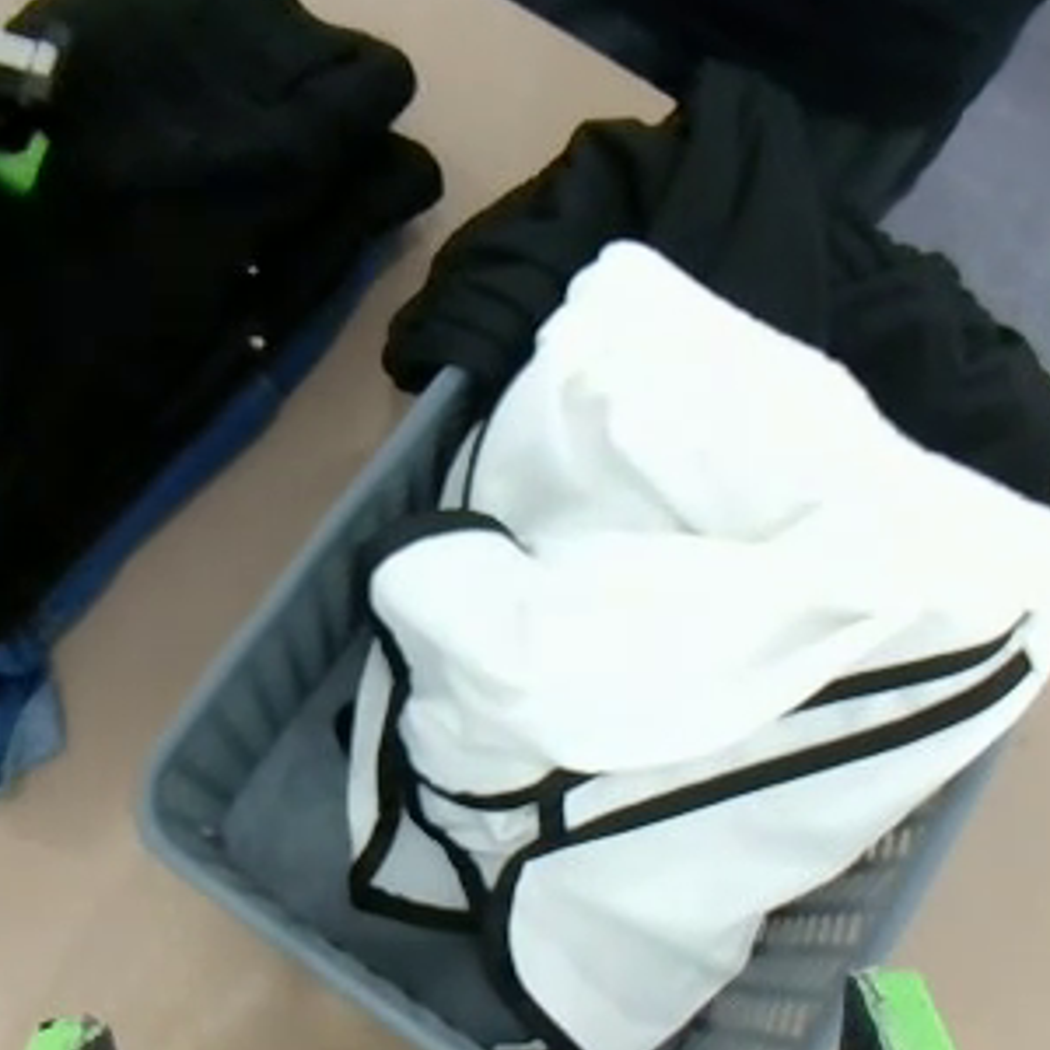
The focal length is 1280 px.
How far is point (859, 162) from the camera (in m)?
0.751
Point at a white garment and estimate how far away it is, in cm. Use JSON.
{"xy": [701, 628], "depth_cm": 38.1}
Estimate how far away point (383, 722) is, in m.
0.464
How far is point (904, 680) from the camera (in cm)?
38.9
